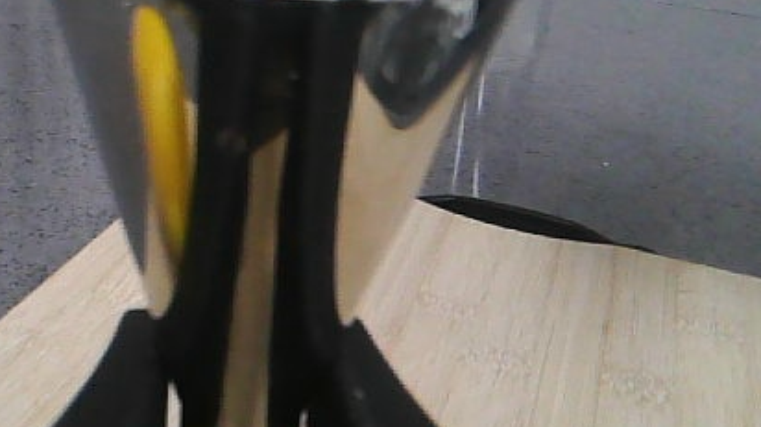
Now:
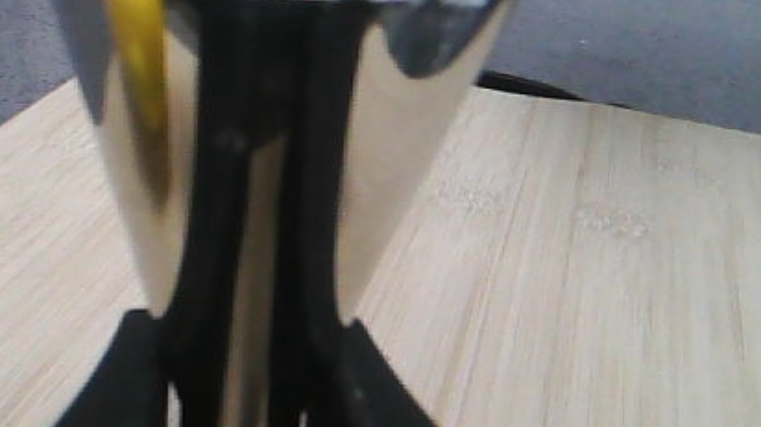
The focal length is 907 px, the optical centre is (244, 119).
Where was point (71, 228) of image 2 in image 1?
hidden
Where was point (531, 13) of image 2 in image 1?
[553, 131]
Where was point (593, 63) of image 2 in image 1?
[615, 189]
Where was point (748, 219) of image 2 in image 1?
out of view
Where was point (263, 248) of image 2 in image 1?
moved
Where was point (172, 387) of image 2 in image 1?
on the gripper
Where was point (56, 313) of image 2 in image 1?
out of view
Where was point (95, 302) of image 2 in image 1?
out of view
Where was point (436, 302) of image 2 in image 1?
out of view
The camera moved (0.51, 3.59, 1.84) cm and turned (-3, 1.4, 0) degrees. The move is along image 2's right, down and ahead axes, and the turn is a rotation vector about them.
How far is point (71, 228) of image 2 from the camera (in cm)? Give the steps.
Match in image 1: hidden, so can't triangulate
Estimated depth ≈ 24.9 cm
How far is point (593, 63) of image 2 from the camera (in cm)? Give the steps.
Match in image 1: (615, 189)
Lens distortion: small
With the camera's turn undone = (615, 189) rotated by (3, -1.4, 0) degrees = (588, 141)
Parallax in y = 141 − 63 = 78 px
Pixels from centre = 141 − 119 = 22 px
Depth = (focal length × move down − pixels from centre × move ahead) ÷ parallax = (907 × 3.59 − 22 × 1.84) ÷ 78 = (3256.13 − 40.48) ÷ 78 = 3215.65 ÷ 78 = 41.2 cm
